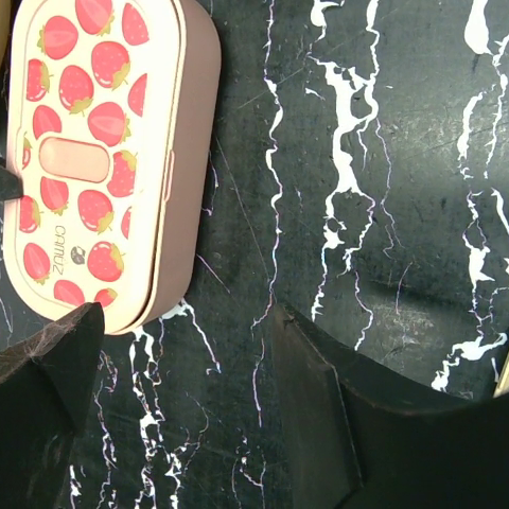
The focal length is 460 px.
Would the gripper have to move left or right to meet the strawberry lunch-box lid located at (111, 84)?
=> It's left for the strawberry lunch-box lid located at (111, 84).
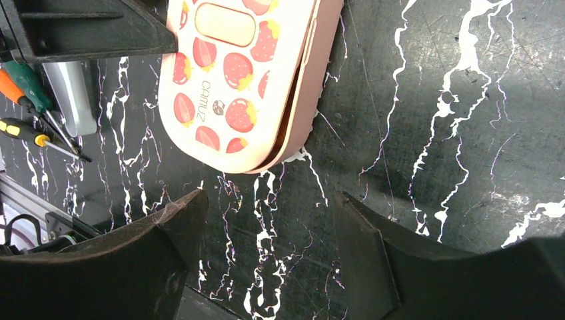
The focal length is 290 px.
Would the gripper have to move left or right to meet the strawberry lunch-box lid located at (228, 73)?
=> It's left for the strawberry lunch-box lid located at (228, 73).
